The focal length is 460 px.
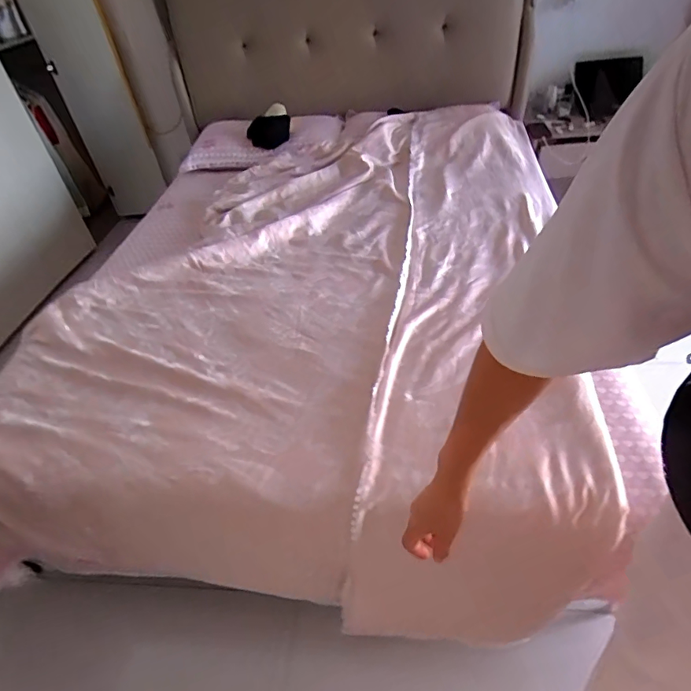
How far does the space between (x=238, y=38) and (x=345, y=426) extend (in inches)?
41.76

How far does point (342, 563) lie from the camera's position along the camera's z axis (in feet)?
2.78

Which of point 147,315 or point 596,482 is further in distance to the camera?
point 147,315

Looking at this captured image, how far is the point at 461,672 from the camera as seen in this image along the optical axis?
1.10m

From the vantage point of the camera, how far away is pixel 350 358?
1.03m

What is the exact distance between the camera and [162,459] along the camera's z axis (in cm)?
86.1

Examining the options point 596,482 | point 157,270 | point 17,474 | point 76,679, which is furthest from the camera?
point 76,679

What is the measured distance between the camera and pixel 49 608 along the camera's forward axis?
1.47m

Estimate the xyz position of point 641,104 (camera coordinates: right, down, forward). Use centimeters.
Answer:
(13.1, -10.7, 20.3)

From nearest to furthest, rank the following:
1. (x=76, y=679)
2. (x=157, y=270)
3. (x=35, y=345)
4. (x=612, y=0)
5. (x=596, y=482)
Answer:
(x=596, y=482), (x=35, y=345), (x=157, y=270), (x=76, y=679), (x=612, y=0)

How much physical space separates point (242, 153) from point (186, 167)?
0.581 ft

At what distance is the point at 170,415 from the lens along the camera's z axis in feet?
3.08

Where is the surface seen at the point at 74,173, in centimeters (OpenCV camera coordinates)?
(-103.3, -65.5, 175.1)

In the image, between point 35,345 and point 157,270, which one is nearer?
point 35,345

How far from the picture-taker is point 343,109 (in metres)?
1.62

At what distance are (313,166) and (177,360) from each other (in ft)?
2.66

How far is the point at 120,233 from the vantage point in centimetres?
171.9

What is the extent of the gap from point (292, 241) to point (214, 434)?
0.63 m

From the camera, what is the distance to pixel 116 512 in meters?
0.82

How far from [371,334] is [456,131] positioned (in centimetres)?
90.4

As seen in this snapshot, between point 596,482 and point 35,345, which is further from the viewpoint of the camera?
point 35,345

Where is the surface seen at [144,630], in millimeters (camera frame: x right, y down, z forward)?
(-671, 949, 1533)

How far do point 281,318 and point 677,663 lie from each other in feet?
2.98
